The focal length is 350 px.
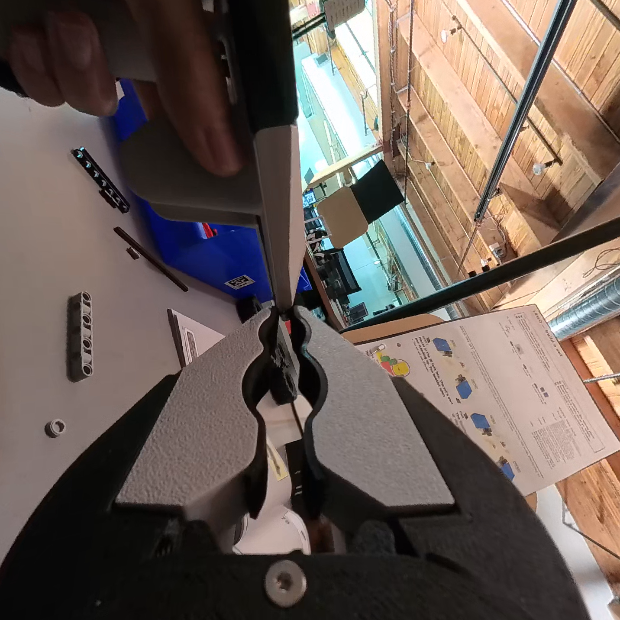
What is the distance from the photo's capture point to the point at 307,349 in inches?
4.10

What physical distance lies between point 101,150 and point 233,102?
0.263 m

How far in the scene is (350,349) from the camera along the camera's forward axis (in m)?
0.106

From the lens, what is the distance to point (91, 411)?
0.565 ft

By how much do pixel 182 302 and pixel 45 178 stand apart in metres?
0.147

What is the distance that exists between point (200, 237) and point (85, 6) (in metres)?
0.200

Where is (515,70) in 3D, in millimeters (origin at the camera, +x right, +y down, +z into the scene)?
(1913, -2234, 3710)

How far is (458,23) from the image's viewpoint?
482.6 cm

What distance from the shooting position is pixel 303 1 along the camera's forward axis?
16.973 ft

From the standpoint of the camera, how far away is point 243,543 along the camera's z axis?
0.243 metres

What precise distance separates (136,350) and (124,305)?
0.035m

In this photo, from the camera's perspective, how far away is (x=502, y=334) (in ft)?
2.134

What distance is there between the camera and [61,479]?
0.061 m

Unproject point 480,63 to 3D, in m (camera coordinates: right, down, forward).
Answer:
(2.018, -2.925, 4.699)

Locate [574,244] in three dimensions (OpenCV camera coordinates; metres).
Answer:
(0.646, -0.150, 0.935)

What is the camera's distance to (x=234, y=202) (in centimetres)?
12.4

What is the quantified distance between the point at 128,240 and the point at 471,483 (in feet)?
0.970
